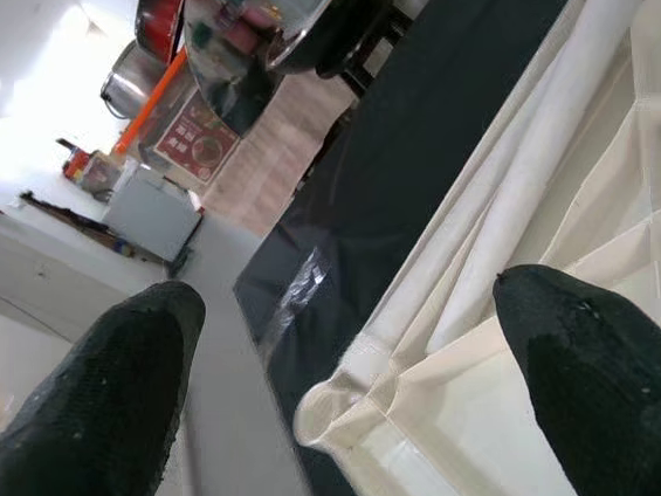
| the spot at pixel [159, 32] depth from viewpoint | 111.8 cm |
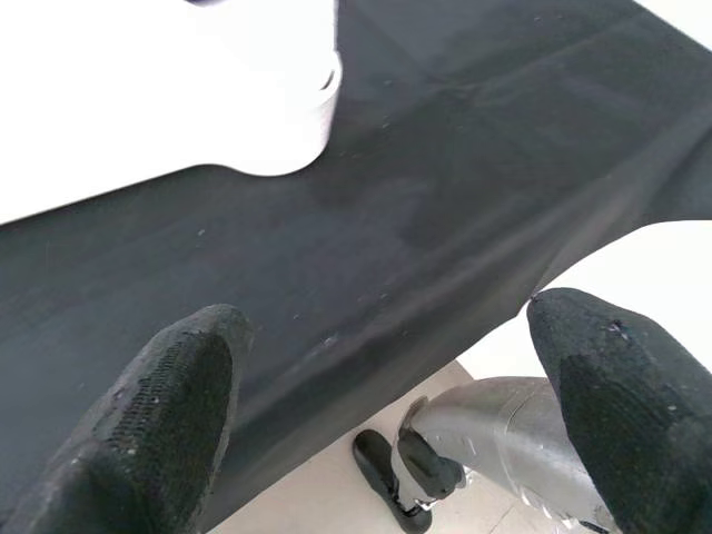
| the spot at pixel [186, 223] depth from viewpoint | 21.7 cm |
